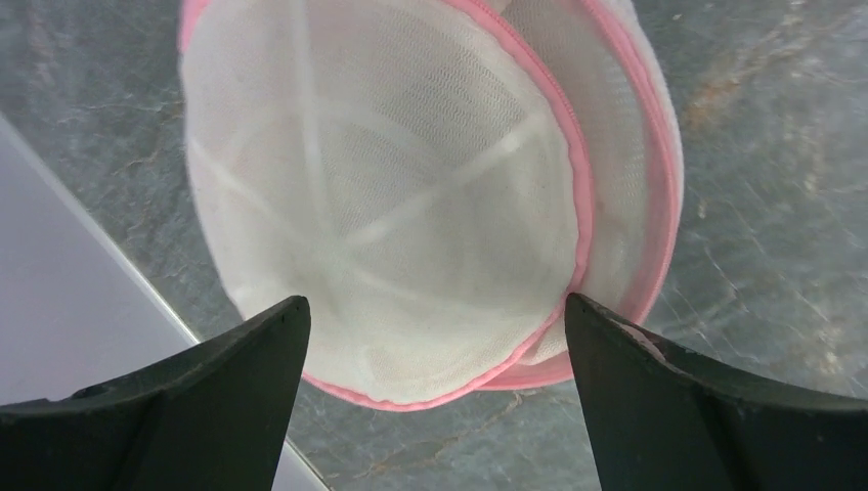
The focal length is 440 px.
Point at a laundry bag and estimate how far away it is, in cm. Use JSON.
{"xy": [435, 166], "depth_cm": 12.5}
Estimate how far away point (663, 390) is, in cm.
8.2
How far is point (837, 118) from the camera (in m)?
0.13
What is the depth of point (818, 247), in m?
0.15
